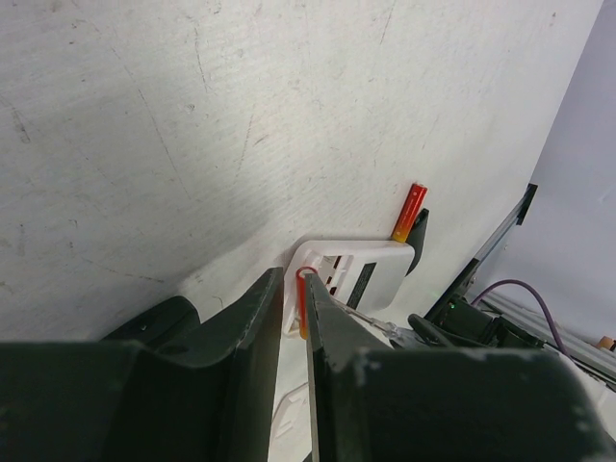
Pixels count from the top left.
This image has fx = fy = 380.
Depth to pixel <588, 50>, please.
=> About 0.500 m
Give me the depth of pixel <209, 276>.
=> About 0.154 m
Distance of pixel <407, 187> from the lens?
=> About 0.260 m
